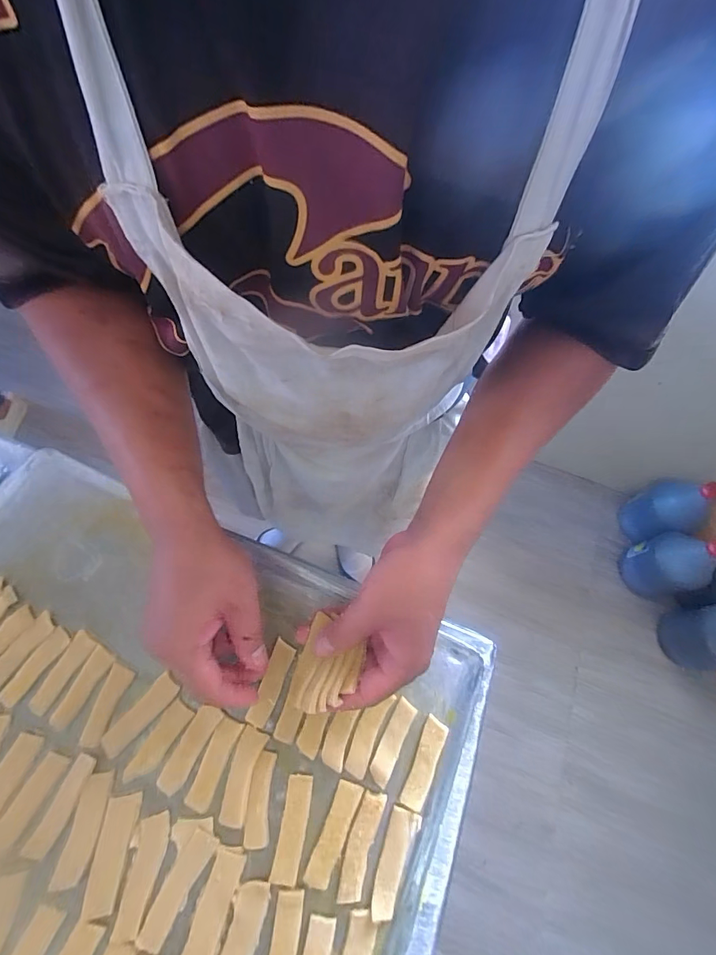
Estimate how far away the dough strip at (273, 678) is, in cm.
31.8
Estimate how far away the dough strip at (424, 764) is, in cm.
30.1
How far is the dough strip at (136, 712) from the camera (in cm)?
30.7
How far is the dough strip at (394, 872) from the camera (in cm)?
27.5
